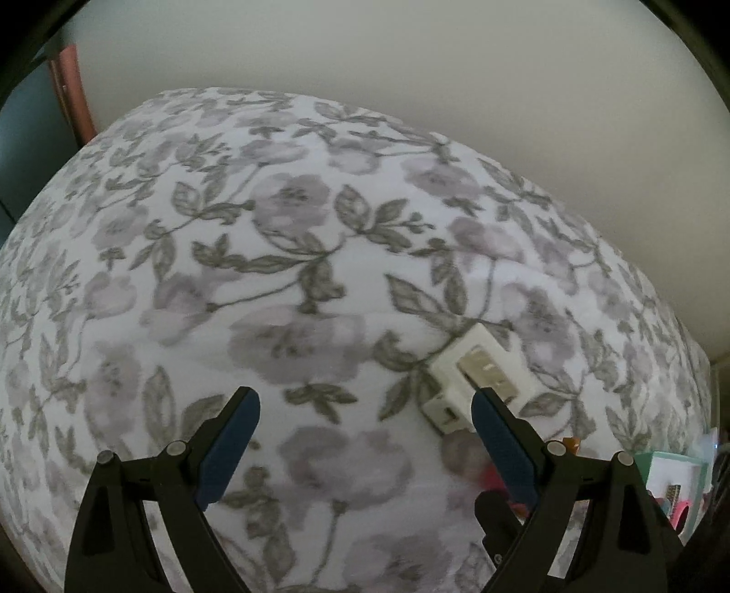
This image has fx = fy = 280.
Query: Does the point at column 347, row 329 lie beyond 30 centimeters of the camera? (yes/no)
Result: No.
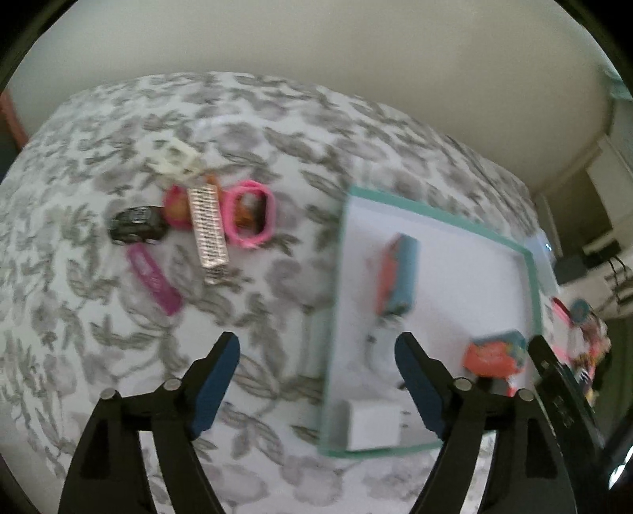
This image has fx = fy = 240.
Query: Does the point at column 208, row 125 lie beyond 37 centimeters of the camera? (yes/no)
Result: No.
